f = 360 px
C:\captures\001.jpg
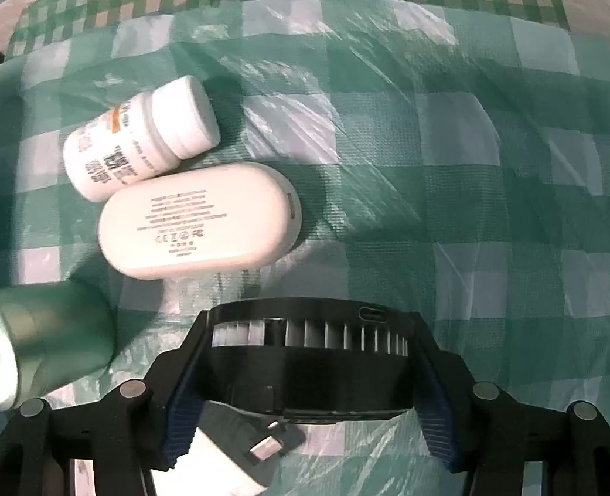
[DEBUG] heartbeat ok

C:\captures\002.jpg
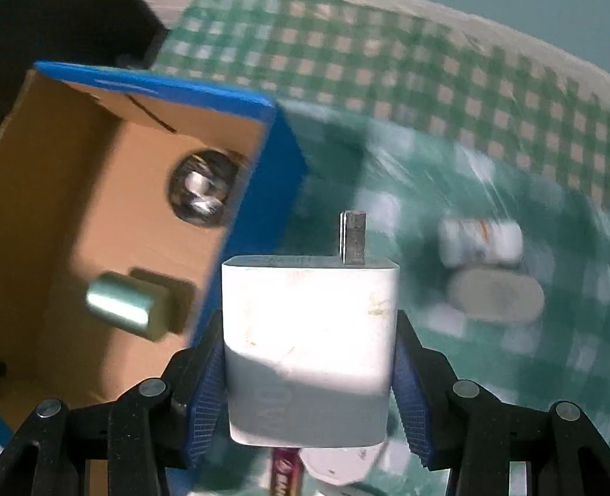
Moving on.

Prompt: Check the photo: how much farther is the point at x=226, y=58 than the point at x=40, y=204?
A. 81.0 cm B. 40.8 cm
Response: B

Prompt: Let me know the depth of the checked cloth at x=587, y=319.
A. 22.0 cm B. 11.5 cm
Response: A

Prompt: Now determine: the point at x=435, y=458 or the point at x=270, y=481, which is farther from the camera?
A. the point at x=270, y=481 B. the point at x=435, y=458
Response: A

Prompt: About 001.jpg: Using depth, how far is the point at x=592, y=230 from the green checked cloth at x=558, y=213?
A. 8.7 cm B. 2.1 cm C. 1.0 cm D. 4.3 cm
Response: B

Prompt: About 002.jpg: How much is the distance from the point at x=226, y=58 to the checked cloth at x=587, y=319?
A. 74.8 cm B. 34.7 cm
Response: A

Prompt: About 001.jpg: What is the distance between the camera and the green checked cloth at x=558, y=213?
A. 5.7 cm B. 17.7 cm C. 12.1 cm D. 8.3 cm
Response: C

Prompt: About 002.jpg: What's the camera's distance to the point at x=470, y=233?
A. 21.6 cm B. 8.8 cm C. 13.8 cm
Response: A

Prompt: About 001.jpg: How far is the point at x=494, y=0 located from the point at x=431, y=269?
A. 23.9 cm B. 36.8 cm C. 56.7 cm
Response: C

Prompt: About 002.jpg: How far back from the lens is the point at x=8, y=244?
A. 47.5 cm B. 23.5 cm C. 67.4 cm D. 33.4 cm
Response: B

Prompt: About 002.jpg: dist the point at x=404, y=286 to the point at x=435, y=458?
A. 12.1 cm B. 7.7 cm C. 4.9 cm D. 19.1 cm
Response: D

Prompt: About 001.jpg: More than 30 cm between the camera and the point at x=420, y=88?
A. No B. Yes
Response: A

